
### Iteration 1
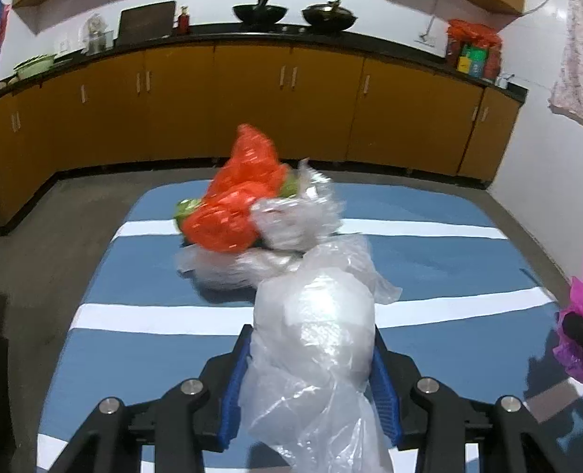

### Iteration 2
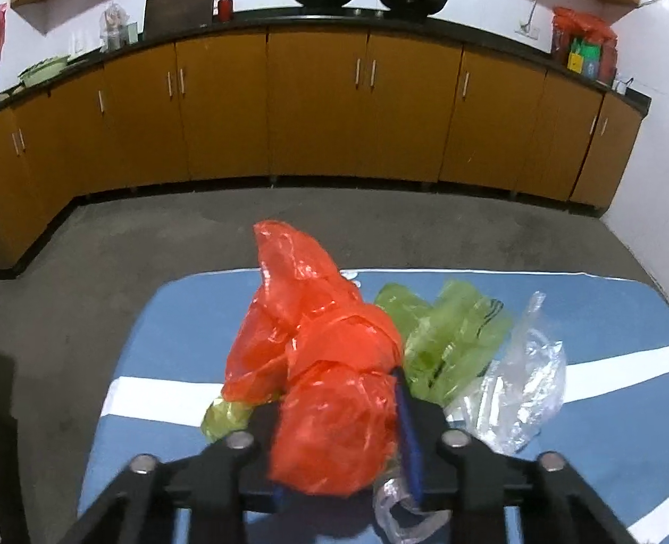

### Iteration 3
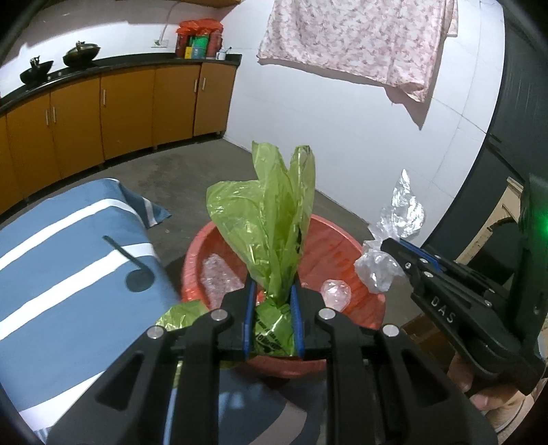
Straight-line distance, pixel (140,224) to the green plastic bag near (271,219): 28.8 centimeters.
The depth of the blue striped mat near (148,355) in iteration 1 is 18.5 centimeters.
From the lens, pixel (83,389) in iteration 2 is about 65.1 centimeters away.
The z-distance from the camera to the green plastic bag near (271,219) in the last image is 9.9 centimeters.
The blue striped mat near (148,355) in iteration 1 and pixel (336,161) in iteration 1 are 154.8 centimeters apart.
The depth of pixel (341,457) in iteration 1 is 7.0 centimeters.
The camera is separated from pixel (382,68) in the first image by 125.9 centimeters.
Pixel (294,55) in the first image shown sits 121.2 centimeters from the camera.
